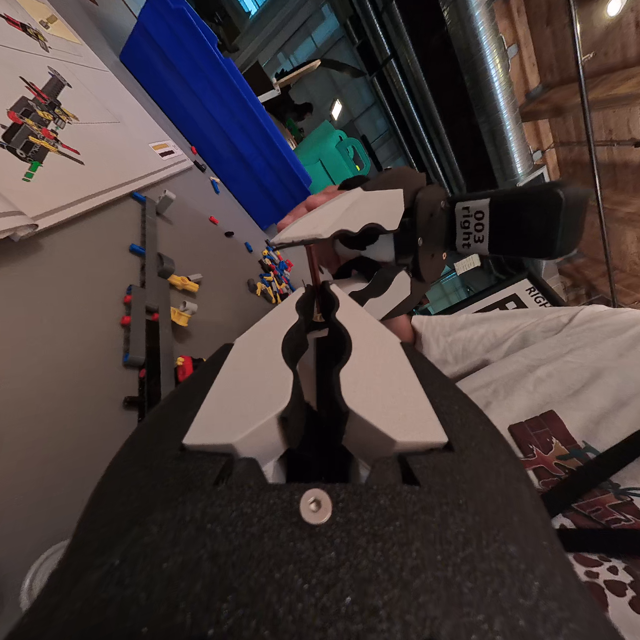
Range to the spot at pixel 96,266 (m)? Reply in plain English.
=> Measured from the camera, the spot at pixel 96,266 is 0.160 metres away.
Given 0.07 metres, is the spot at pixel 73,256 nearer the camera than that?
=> no
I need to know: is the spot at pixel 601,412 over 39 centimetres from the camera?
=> no
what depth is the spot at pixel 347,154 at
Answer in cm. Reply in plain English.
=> The distance between the lens and the spot at pixel 347,154 is 120.9 centimetres.
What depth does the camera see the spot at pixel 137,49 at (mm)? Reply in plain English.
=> The spot at pixel 137,49 sits 329 millimetres from the camera.
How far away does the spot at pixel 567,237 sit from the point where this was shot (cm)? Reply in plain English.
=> The spot at pixel 567,237 lies at roughly 15.5 centimetres from the camera.
